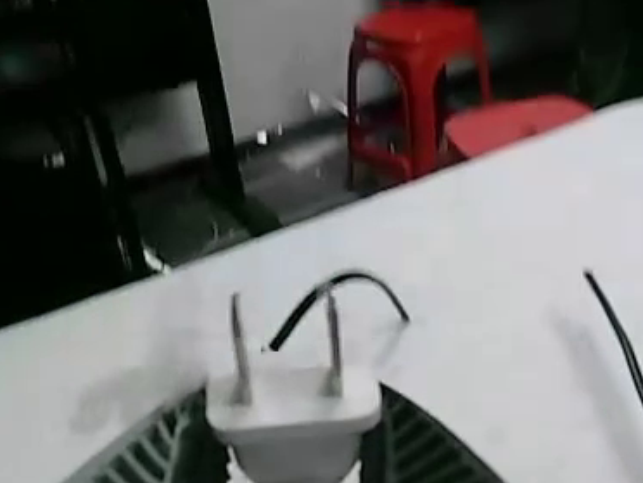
Prompt: Estimate how far from the lens the spot at pixel (x=256, y=118) is.
(1) 2.417 m
(2) 1.632 m
(3) 5.302 m
(4) 3.580 m
Response: (1)

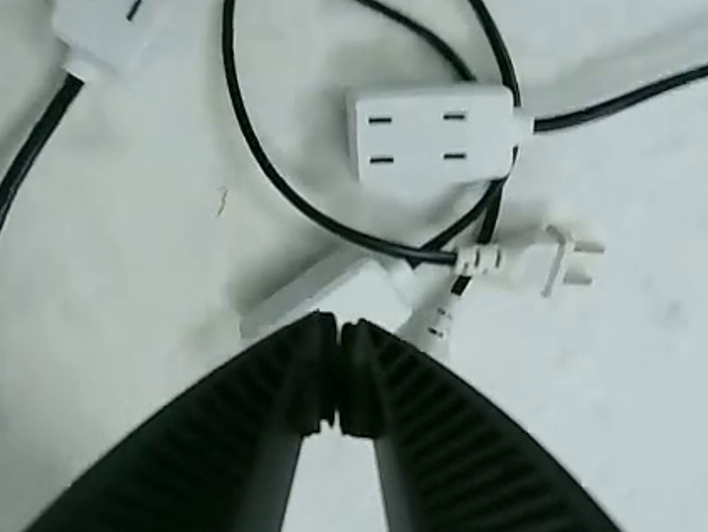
Prompt: Estimate how far from the lens the spot at pixel (x=401, y=389) is.
(1) 0.913 m
(2) 0.222 m
(3) 0.451 m
(4) 0.110 m
Response: (4)

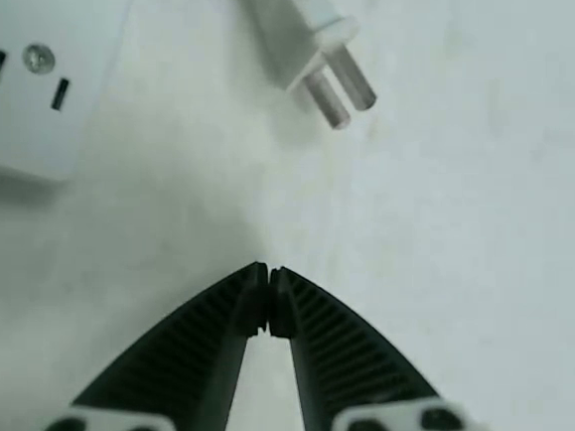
Prompt: Estimate how far from the lens the spot at pixel (x=420, y=304) is.
(1) 0.145 m
(2) 0.211 m
Response: (1)

